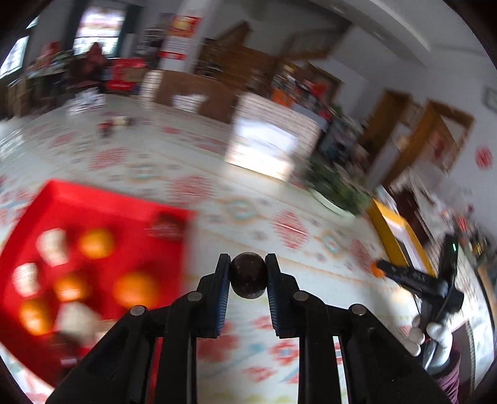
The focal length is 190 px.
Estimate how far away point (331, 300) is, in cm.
24.1
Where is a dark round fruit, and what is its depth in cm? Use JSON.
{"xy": [249, 275], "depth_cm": 10.4}
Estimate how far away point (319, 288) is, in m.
0.252
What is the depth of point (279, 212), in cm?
35.6
